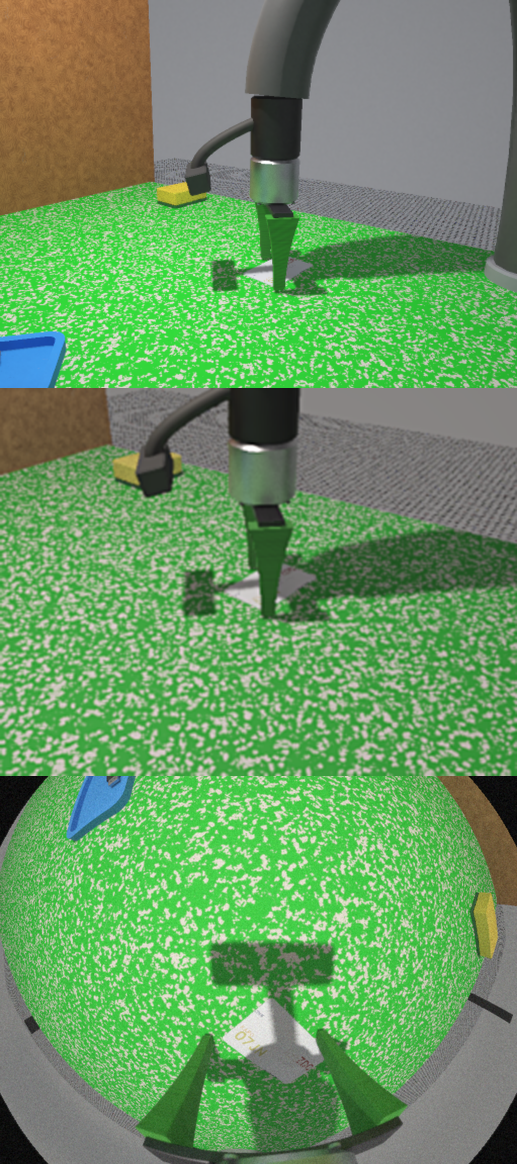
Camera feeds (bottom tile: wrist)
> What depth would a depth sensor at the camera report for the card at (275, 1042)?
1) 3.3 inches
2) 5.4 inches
2
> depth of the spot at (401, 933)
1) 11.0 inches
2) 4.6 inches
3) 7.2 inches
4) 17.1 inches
2
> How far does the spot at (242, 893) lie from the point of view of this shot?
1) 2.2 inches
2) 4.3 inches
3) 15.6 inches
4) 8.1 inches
2
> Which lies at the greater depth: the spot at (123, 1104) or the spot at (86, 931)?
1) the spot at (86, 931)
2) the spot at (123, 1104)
2
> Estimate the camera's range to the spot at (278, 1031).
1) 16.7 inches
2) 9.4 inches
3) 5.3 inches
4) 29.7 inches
3
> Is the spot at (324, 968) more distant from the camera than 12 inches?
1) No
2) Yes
1
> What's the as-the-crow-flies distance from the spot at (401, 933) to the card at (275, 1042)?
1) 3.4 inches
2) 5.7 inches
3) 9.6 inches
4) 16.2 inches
2
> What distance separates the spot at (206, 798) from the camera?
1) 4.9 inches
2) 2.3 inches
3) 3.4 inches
3
